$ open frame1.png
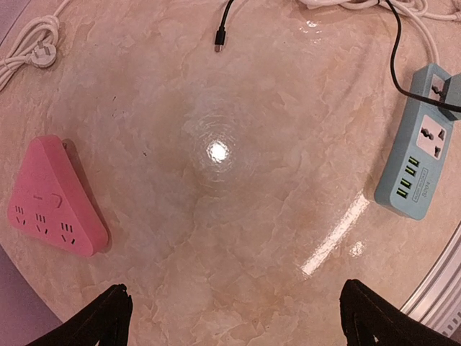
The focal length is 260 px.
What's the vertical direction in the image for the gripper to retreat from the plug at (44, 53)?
down
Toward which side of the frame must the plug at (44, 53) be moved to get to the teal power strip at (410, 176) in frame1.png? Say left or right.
right
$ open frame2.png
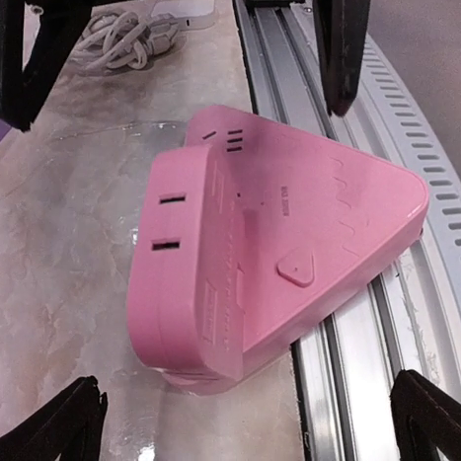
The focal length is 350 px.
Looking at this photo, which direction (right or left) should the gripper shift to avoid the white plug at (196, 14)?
right
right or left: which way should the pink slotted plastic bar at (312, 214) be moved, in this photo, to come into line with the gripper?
left
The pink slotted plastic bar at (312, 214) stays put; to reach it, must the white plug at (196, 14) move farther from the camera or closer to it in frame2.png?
closer
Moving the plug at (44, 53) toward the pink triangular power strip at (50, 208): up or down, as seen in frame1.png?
down
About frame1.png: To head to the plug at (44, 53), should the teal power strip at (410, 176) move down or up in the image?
up
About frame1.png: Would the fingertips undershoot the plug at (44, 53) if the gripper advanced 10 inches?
no
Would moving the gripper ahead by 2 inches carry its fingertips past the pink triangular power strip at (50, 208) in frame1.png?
no
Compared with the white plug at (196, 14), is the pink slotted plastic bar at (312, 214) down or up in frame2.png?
down
